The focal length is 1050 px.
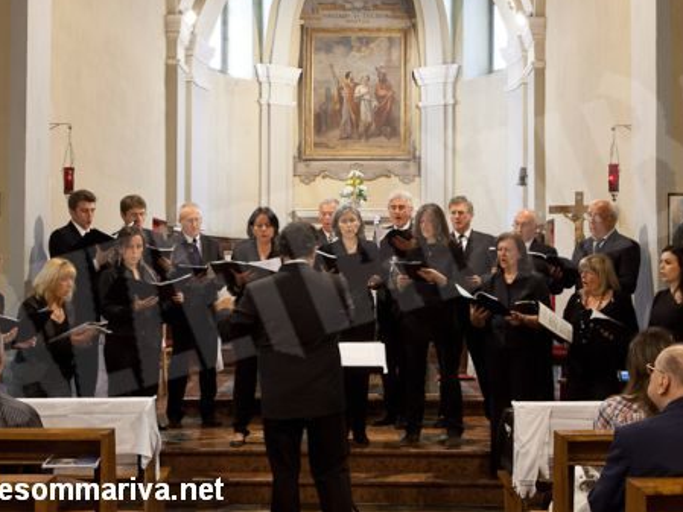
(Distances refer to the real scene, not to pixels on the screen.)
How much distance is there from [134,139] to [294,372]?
279 inches

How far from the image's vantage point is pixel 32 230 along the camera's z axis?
714 cm

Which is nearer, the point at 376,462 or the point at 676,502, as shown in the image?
the point at 676,502

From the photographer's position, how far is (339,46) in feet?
57.9

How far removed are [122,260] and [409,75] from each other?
11907 mm

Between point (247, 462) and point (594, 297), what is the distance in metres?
2.33

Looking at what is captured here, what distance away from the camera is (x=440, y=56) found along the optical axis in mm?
17046

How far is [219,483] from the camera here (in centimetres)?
567

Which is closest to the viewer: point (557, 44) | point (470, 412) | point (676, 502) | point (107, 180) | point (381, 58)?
point (676, 502)

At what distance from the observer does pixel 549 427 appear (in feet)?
15.7

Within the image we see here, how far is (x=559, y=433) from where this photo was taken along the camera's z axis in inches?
157

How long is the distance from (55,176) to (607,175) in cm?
474

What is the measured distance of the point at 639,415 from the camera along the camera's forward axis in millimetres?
3972

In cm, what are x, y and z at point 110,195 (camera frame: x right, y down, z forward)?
(-219, -58, 994)

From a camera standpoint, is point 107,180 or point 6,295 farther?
point 107,180

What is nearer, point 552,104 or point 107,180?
point 107,180

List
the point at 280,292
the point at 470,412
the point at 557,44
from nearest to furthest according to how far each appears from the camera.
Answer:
the point at 280,292, the point at 470,412, the point at 557,44

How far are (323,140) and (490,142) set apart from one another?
9.36ft

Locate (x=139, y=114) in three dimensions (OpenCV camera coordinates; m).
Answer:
(-2.19, -1.53, 11.36)

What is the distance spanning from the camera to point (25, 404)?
4.22 m

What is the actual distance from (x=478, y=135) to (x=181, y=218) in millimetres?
10070

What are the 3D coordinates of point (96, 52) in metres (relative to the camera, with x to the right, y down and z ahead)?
(-2.19, -1.82, 9.38)

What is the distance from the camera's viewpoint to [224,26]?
1706cm
